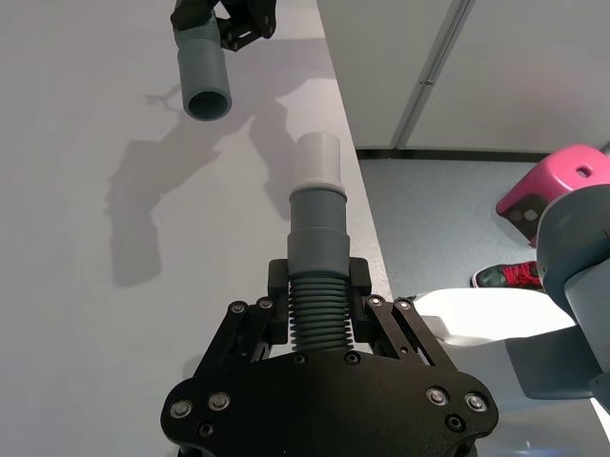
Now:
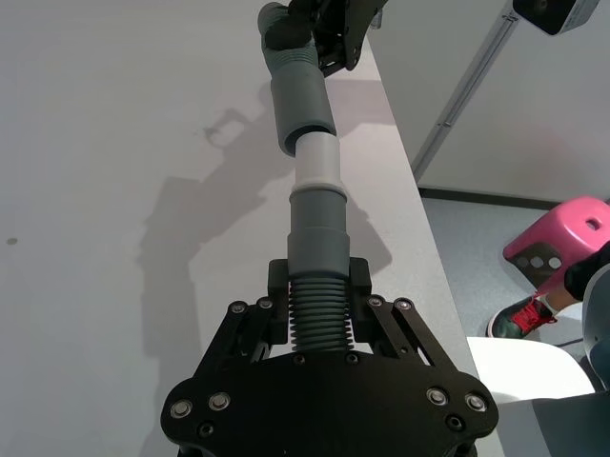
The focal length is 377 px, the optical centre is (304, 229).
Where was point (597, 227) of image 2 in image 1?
[588, 174]
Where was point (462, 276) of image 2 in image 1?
[454, 234]
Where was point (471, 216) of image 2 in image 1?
[462, 174]
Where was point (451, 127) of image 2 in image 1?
[433, 84]
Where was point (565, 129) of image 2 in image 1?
[551, 77]
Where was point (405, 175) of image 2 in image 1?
[342, 126]
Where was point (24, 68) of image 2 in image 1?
out of view
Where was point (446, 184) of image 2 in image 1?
[435, 143]
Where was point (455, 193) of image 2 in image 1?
[445, 152]
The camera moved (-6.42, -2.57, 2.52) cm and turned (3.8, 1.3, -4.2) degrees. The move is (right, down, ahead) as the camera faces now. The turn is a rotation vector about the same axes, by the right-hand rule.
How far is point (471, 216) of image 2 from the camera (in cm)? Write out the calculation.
Match in image 1: (462, 174)
Lens distortion: small
Corrected for the turn = (462, 174) rotated by (-3.8, -1.3, 4.2) degrees = (454, 211)
Shift in x = 454 - 471 = -17 px
Pixels from centre = 454 - 304 = 150 px
Depth = (focal length * move right - pixels from centre * move ahead) / shift = (377 * (-6.42) - 150 * 2.52) / (-17) = (-2420.34 - 378) / (-17) = -2798.34 / (-17) = 164.6 cm
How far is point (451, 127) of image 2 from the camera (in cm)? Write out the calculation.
Match in image 1: (433, 84)
Lens distortion: small
Corrected for the turn = (433, 84) rotated by (-3.8, -1.3, 4.2) degrees = (430, 122)
Shift in x = 430 - 451 = -21 px
Pixels from centre = 430 - 304 = 126 px
Depth = (focal length * move right - pixels from centre * move ahead) / shift = (377 * (-6.42) - 126 * 2.52) / (-21) = (-2420.34 - 317.52) / (-21) = -2737.86 / (-21) = 130.4 cm
